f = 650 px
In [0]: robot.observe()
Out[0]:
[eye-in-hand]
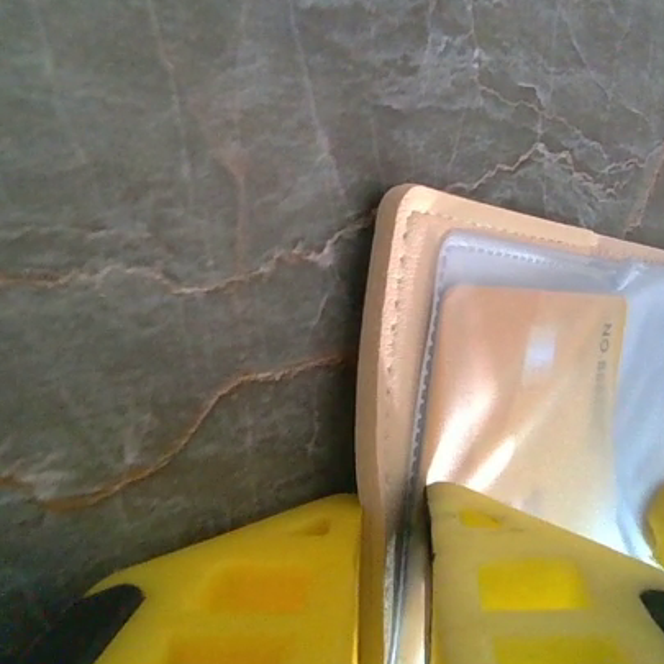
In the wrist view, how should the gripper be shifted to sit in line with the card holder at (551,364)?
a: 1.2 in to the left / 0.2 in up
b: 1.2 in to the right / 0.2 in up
b
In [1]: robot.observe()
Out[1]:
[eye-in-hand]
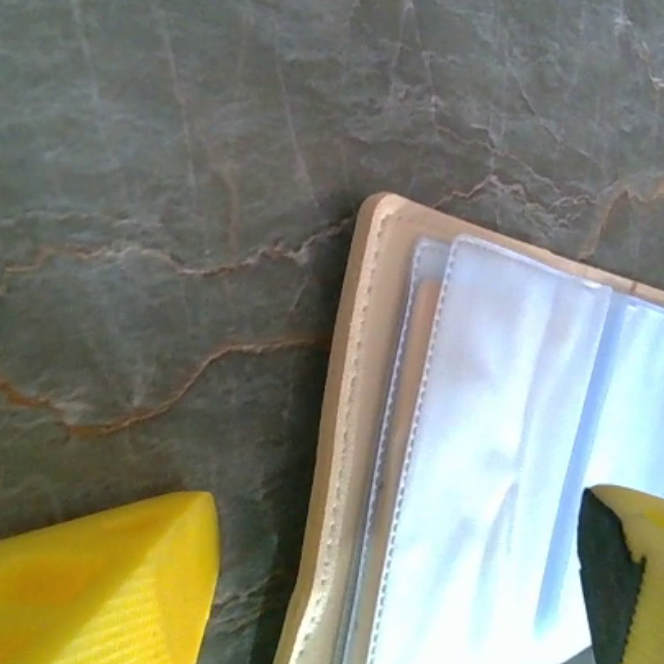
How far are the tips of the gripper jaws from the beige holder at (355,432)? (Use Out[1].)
0.6 in
